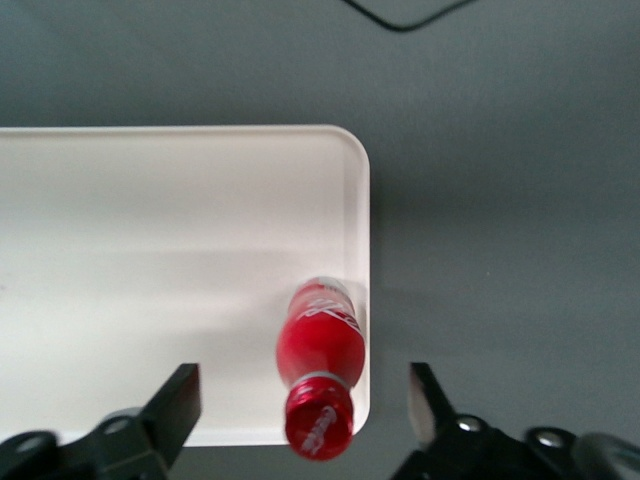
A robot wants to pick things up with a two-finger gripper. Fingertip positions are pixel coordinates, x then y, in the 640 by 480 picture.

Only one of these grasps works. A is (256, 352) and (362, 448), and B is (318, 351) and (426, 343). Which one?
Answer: A

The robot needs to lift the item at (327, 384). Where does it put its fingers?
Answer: [[264, 395], [372, 390]]

